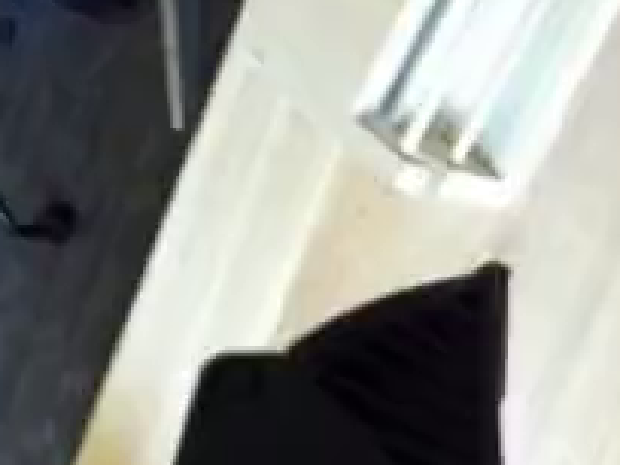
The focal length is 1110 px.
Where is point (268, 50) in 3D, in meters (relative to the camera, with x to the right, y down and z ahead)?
(-0.014, -0.068, 0.424)

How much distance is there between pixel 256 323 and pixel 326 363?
31.9cm

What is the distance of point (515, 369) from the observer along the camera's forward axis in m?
0.399

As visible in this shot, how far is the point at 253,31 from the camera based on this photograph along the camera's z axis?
0.431 metres

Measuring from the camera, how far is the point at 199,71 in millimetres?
1821

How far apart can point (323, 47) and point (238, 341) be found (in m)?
0.155

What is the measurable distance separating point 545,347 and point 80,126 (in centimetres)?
181.7

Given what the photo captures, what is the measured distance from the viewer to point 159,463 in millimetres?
529

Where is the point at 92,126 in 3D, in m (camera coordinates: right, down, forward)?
(-0.380, -0.191, 2.104)

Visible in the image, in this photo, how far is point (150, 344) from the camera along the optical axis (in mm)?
537

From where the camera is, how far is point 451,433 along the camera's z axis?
16.3cm

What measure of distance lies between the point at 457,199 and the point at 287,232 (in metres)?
0.114

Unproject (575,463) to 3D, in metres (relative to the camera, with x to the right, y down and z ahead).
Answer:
(0.093, 0.081, 0.379)

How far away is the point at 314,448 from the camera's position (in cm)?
15.9

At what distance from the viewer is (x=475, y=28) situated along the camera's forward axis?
385mm

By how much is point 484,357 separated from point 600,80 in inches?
9.30

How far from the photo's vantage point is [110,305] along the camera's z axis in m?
2.036
